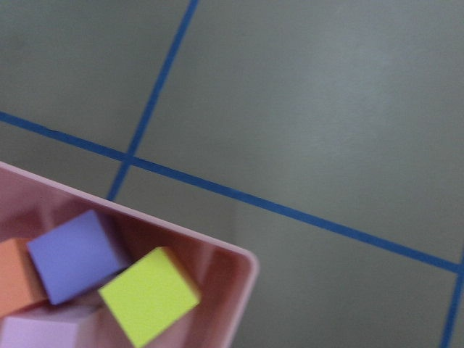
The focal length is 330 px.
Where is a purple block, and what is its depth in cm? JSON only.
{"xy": [76, 257], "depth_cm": 30.0}
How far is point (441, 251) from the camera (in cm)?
36.7
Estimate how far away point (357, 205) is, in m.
0.373
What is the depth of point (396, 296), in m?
0.357
